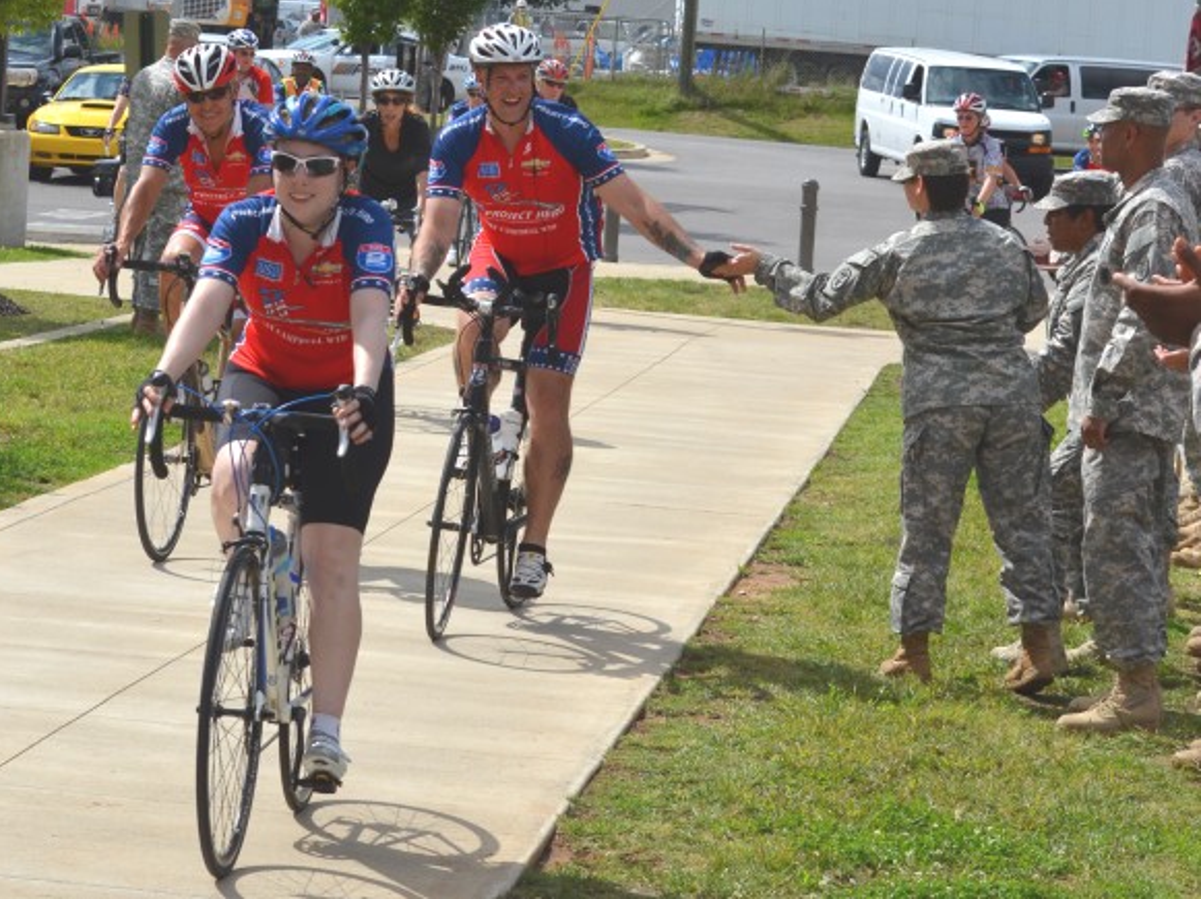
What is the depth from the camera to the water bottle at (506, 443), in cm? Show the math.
Opposite edges: (512, 408), (499, 480)
Physical size parallel to the image plane ≈ 27.9 cm
Size in the image = √((512 - 499)² + (480 - 408)²) = 73 px
Focal length ≈ 2380 px
Depth = focal length × physical size / size in the image = 2380 × 27.9 / 73 = 909.6 cm
